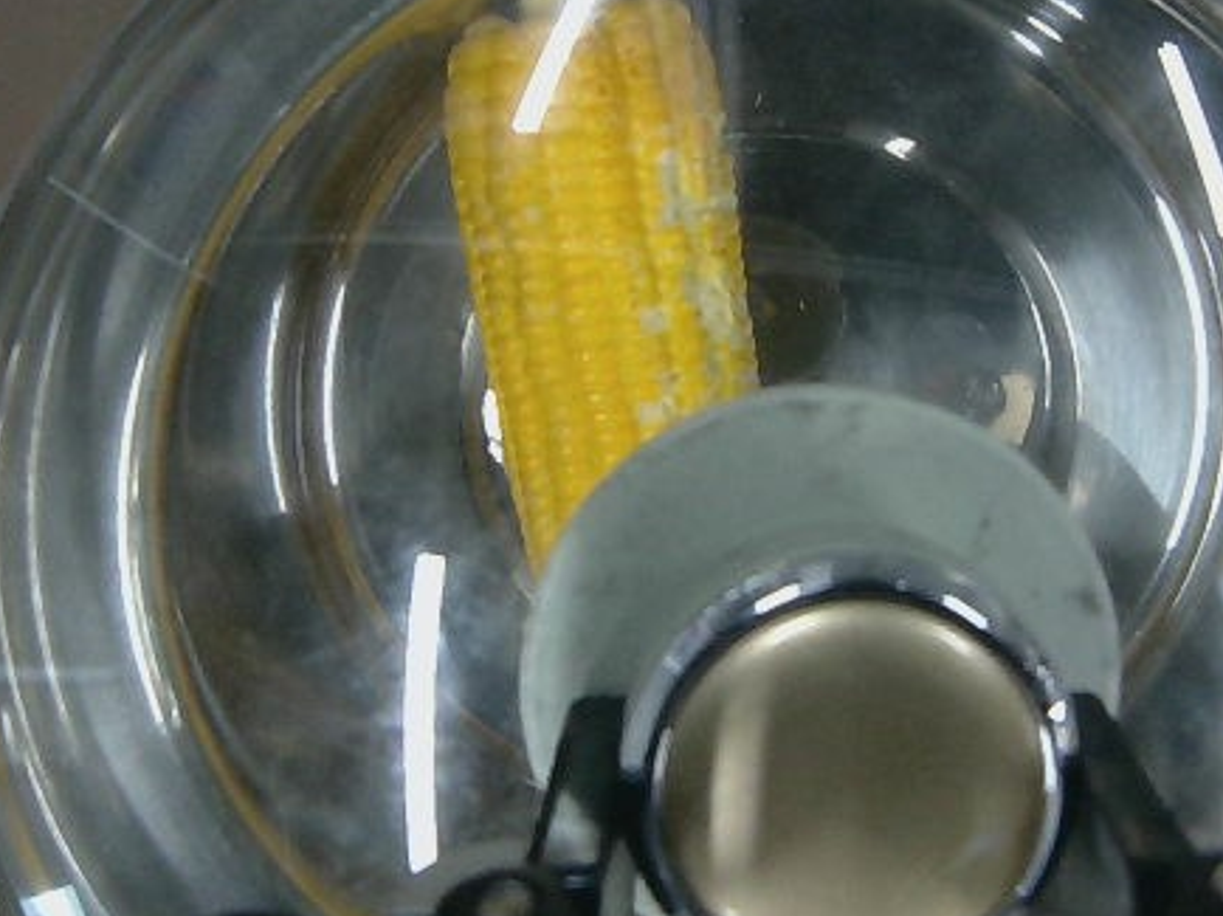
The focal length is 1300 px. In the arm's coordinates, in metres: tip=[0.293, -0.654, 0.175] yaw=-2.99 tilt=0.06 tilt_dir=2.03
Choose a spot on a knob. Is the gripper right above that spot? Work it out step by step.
Knob: at (846, 762)
Spot straight below the gripper: (835, 774)
Error right in the image ≈ -0.001 m
Error up in the image ≈ 0.013 m
Image right, in the arm's axes = (cos(yaw), sin(yaw)) = (cos(-2.99), sin(-2.99)) = (-0.989, -0.151)
Image up, in the arm's axes = (-sin(yaw), cos(yaw)) = (0.151, -0.989)
Move = error right · image right + error up · image up = -0.001 · (-0.989, -0.151) + 0.013 · (0.151, -0.989) = (0.003, -0.013) m
Goal = tip + move = (0.293, -0.654) + (0.003, -0.013) = (0.296, -0.667) m
Distance to move = √(0.003² + (-0.013)²) = 0.013 m
Lined up (within 0.02 m)? 0.013 < 0.02, so yes
